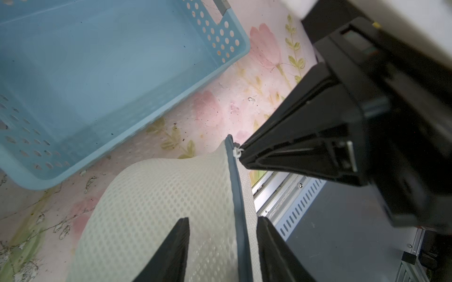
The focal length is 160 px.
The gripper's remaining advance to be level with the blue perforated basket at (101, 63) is 19.1cm.
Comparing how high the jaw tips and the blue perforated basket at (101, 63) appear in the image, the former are lower.
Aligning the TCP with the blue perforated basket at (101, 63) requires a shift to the left.
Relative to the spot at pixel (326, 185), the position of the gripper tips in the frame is lower.
